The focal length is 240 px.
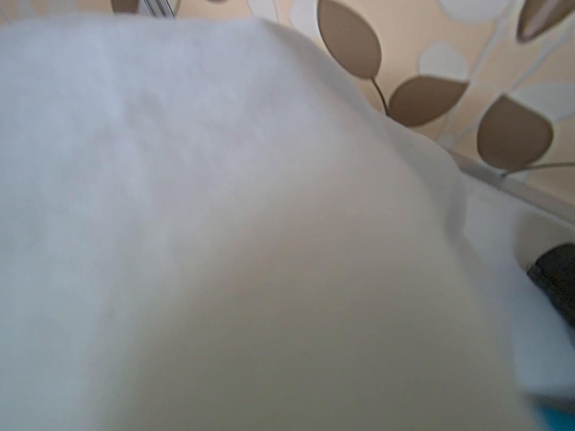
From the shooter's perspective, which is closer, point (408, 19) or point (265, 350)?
point (265, 350)

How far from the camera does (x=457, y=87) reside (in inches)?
11.01

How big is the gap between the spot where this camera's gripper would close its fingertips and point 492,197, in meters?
0.34

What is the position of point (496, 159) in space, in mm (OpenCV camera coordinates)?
(256, -65, 318)

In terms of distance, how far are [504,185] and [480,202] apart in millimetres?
38

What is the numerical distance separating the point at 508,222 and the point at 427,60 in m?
0.20

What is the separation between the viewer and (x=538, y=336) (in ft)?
0.86

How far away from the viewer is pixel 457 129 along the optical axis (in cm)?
31.5

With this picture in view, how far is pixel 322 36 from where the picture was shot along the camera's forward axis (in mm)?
327

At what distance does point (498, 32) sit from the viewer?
0.23 m

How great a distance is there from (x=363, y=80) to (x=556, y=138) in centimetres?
21.0

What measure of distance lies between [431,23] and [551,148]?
17.9cm

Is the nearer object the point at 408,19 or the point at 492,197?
the point at 408,19

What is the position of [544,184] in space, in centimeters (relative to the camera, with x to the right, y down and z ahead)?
(30.1, -3.5, 30.7)

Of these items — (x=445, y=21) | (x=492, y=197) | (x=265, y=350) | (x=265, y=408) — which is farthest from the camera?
(x=492, y=197)

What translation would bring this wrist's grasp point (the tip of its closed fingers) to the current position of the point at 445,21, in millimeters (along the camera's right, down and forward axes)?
(160, -225, 147)

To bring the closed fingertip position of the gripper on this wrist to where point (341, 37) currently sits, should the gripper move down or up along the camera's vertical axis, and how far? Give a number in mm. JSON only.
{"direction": "up", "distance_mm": 263}

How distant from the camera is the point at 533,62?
0.23 m

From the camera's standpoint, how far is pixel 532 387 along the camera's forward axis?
9.85 inches

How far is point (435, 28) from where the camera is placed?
0.825 feet

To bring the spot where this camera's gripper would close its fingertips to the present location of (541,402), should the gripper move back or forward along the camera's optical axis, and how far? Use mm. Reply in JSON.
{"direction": "forward", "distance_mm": 151}

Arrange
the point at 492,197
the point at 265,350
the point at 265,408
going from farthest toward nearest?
the point at 492,197
the point at 265,350
the point at 265,408

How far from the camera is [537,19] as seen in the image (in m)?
0.21

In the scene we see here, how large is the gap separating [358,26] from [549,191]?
0.955ft

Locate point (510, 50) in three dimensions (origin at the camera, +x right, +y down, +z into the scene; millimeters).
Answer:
(201, -141, 232)

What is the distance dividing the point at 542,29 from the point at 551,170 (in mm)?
154

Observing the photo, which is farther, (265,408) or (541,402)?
(541,402)
